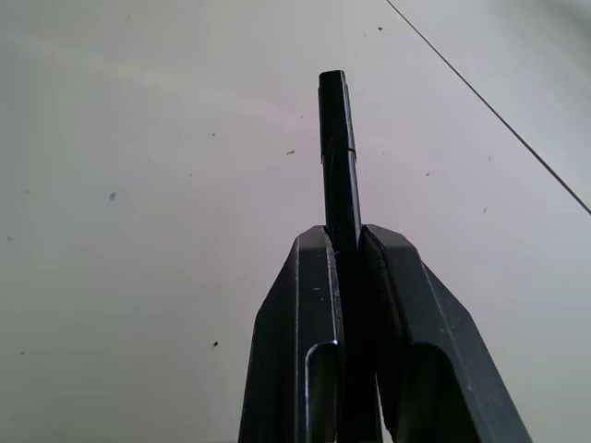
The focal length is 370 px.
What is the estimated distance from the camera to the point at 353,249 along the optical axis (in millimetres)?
84

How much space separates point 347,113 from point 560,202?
6.78 inches

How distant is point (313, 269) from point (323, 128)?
0.045 meters

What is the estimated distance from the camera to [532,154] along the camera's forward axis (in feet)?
0.725

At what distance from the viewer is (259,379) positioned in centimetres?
5.7

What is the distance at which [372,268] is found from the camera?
0.074 m

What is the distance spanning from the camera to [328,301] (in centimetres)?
6.3

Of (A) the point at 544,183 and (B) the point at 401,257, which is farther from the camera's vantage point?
(A) the point at 544,183

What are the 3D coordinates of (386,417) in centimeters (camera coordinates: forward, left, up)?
(6.5, -1.7, -3.5)

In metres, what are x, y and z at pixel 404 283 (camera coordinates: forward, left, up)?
(0.064, -0.020, -0.011)

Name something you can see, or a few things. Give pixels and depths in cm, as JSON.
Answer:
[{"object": "marker", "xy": [339, 189], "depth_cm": 9.1}, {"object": "cap", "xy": [332, 106], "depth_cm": 10.0}]

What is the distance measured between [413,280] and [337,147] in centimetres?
4.4

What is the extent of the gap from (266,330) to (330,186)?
0.140 feet

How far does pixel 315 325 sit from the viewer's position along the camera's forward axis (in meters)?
0.059

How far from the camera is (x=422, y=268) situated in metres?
0.067

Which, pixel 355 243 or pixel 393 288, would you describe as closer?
pixel 393 288

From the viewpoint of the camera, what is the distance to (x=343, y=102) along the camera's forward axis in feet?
0.330
